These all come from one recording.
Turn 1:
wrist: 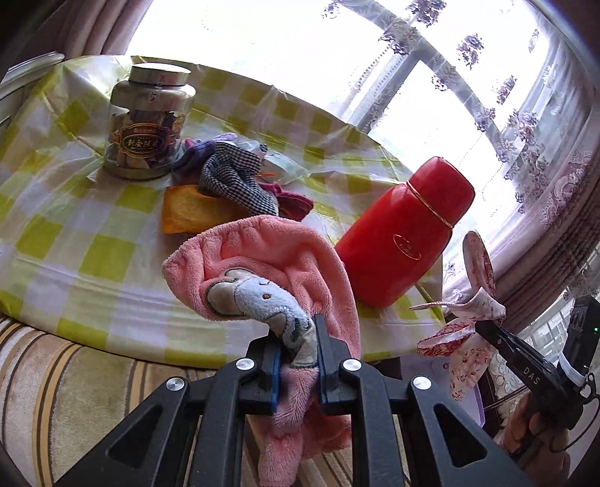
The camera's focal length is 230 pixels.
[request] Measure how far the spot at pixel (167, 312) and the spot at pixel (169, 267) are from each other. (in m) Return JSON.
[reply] {"answer_m": 0.109}
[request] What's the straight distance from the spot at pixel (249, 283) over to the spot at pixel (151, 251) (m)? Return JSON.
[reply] {"answer_m": 0.185}
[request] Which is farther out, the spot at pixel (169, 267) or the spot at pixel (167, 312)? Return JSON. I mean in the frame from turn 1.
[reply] {"answer": "spot at pixel (167, 312)"}
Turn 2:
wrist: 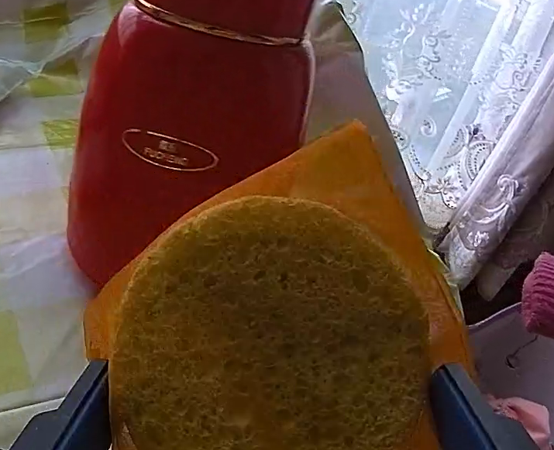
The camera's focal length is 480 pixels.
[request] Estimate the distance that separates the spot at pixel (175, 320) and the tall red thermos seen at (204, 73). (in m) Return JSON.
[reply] {"answer_m": 0.135}
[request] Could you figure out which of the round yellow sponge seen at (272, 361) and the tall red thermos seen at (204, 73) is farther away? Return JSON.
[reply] {"answer": "tall red thermos"}
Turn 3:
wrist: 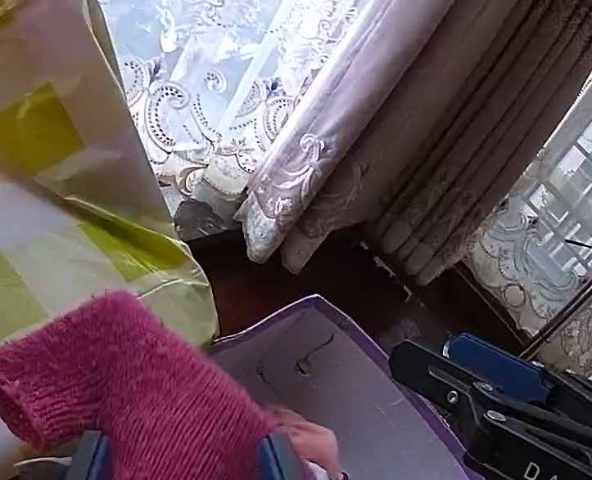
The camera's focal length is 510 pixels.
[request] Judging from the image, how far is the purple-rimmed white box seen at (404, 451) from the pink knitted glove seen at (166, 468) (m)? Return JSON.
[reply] {"answer_m": 0.369}
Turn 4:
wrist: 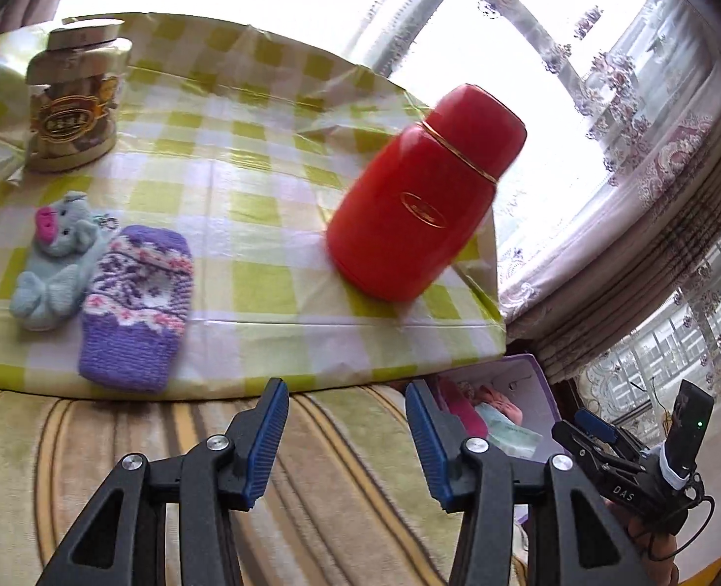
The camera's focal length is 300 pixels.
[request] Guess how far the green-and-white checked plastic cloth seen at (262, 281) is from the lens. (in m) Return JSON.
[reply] {"answer_m": 0.261}
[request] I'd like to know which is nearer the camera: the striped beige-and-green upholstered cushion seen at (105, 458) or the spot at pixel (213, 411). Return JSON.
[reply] {"answer": "striped beige-and-green upholstered cushion seen at (105, 458)"}
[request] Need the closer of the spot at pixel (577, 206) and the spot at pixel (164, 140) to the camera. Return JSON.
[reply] {"answer": "spot at pixel (164, 140)"}
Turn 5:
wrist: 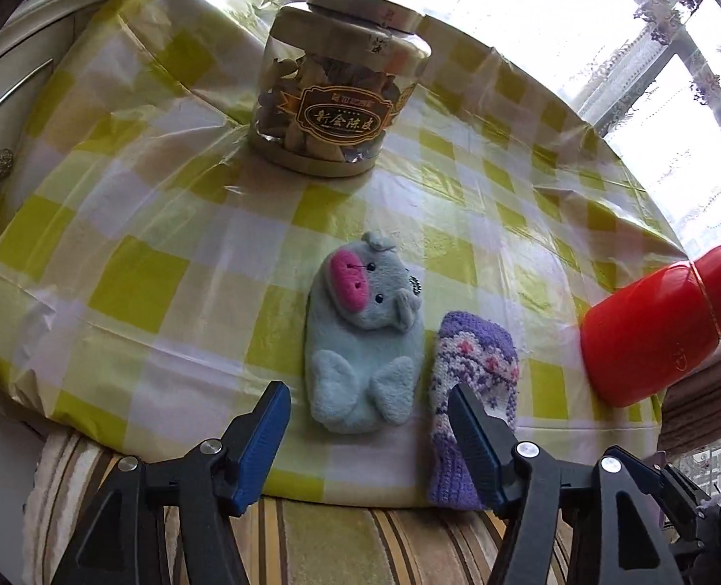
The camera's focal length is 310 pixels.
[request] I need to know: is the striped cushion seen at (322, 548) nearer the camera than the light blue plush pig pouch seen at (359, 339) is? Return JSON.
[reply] {"answer": true}
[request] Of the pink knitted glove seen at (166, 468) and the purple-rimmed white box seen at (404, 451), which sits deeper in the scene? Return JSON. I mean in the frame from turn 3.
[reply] {"answer": "purple-rimmed white box"}
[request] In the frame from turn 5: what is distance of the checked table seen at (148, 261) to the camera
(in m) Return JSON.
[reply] {"answer_m": 0.168}
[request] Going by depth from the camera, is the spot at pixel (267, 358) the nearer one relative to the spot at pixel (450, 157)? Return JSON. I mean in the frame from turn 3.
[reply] {"answer": true}
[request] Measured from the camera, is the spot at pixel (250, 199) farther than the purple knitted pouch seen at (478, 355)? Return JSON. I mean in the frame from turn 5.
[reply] {"answer": true}
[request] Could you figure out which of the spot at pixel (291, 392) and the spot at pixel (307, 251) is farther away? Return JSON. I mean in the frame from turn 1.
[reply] {"answer": "spot at pixel (307, 251)"}
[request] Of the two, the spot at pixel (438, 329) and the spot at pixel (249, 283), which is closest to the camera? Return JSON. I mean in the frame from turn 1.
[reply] {"answer": "spot at pixel (249, 283)"}
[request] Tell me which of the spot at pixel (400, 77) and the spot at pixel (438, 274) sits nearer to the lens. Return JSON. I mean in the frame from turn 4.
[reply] {"answer": "spot at pixel (438, 274)"}
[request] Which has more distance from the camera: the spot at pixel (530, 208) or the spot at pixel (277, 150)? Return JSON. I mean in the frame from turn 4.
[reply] {"answer": "spot at pixel (530, 208)"}
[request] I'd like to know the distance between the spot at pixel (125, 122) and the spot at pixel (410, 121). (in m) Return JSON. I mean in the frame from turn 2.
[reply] {"answer_m": 0.962}
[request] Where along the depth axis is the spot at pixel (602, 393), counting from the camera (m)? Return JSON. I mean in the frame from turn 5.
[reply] {"answer_m": 0.252}
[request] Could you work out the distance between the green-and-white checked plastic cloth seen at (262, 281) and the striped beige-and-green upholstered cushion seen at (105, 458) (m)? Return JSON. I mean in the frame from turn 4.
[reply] {"answer_m": 0.195}
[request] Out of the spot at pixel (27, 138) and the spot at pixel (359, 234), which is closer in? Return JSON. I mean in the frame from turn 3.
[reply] {"answer": "spot at pixel (27, 138)"}
